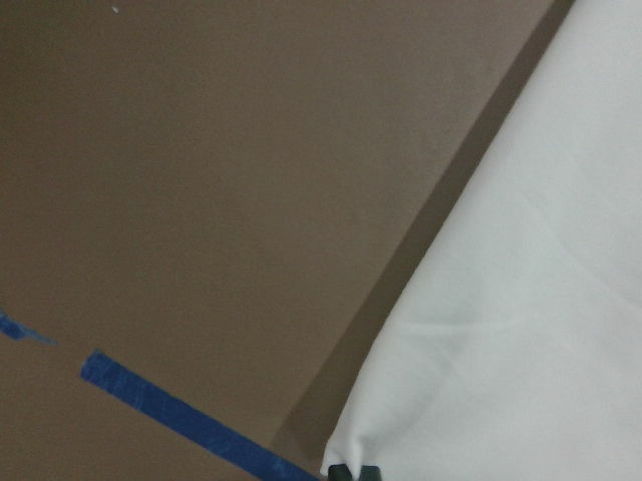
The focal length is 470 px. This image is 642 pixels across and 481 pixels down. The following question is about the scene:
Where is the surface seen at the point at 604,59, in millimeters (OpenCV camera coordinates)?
(116, -75, 190)

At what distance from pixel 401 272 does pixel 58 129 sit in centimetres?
12.9

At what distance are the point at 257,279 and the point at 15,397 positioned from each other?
0.288 ft

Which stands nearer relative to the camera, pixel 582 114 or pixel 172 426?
pixel 172 426

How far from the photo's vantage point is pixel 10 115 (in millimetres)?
153

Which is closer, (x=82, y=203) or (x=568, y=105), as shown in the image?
(x=82, y=203)

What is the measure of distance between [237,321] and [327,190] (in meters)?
0.057

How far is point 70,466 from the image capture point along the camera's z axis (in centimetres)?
15.6

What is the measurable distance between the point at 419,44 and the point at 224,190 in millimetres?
92

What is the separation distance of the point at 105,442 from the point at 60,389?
0.024 m

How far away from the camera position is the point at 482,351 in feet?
0.590

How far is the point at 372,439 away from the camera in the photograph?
162 mm

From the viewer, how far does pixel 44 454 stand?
15.4 centimetres

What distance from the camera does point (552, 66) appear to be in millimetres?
186

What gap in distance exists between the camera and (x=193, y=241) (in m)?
0.163

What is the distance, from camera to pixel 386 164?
174 millimetres

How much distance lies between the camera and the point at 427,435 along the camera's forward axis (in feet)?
0.560

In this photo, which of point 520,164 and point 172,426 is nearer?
point 172,426

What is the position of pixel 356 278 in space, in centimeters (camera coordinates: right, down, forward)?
(1.3, 1.3, 17.2)

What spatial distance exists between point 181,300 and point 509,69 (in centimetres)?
15.2

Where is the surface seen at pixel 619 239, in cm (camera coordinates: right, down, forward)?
(12.3, -0.1, 19.1)
